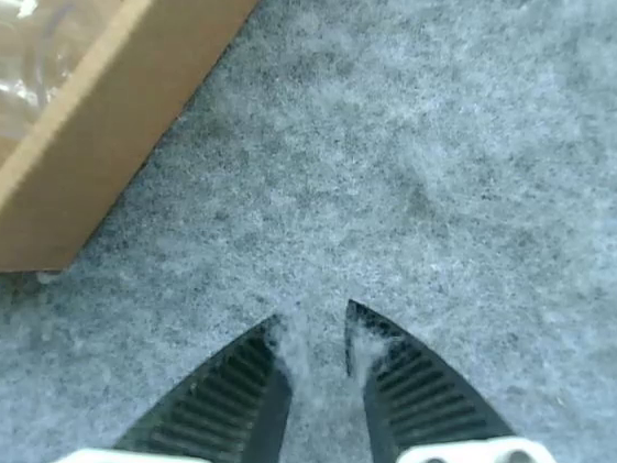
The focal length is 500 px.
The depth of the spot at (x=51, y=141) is 10 cm.
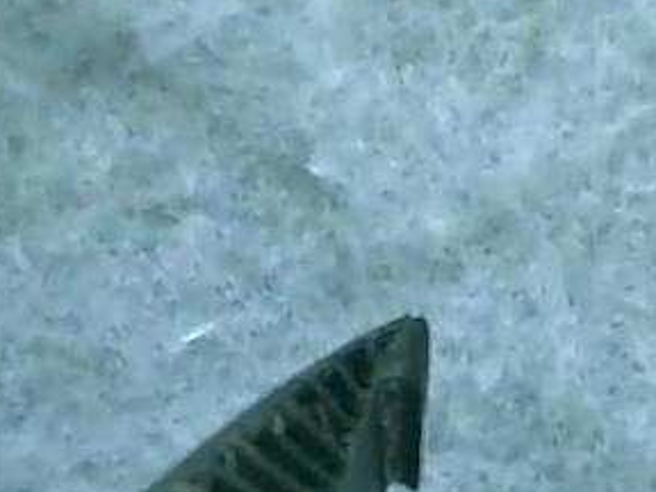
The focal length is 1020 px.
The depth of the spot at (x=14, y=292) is 16 cm.
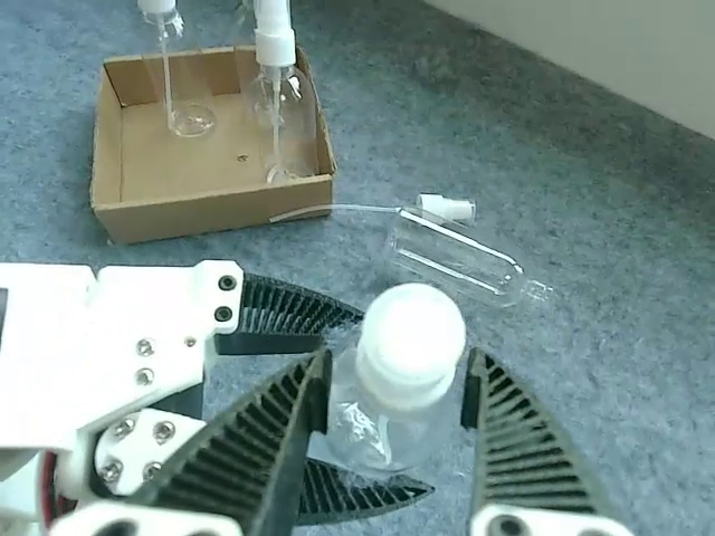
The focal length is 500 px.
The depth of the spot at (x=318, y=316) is 18 cm.
